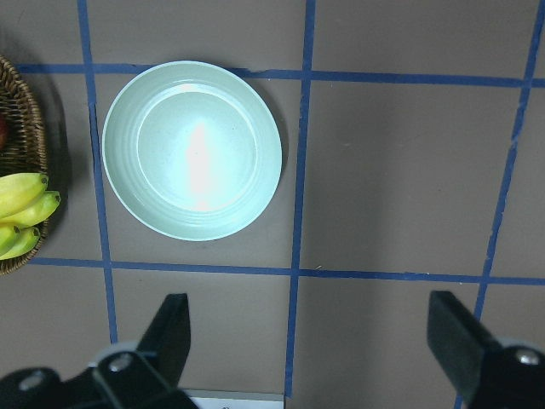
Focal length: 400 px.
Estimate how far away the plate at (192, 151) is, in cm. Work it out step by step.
True span ≈ 19.5 cm
Edges: (192, 61), (192, 239)
Span in the image = 239 − 61 = 178 px
Depth = focal length × true span / span in the image = 400 × 19.5 / 178 = 43.8 cm
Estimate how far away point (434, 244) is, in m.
0.48
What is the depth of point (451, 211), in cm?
47.2
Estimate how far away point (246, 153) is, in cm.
45.0
